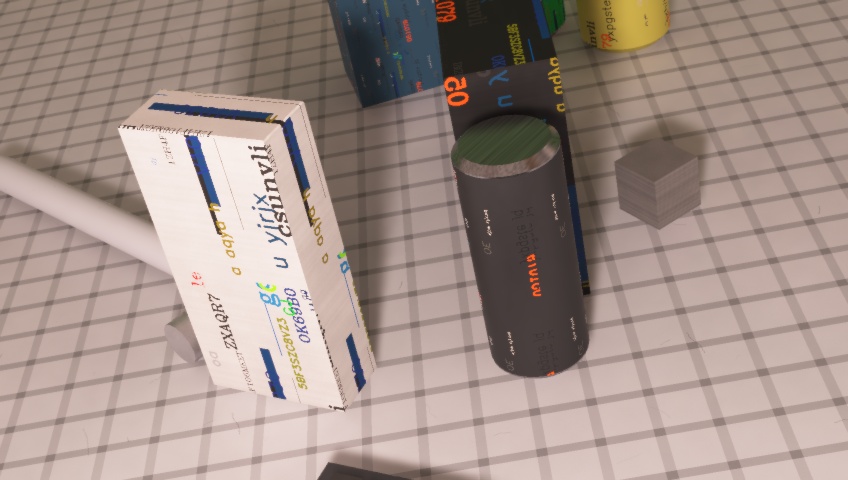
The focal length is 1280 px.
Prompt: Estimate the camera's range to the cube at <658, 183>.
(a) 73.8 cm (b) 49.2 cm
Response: (a) 73.8 cm

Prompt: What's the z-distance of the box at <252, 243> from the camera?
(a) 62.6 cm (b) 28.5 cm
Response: (a) 62.6 cm

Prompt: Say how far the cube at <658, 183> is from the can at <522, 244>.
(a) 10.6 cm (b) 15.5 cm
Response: (b) 15.5 cm

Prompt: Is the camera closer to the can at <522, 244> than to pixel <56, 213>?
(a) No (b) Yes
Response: (b) Yes

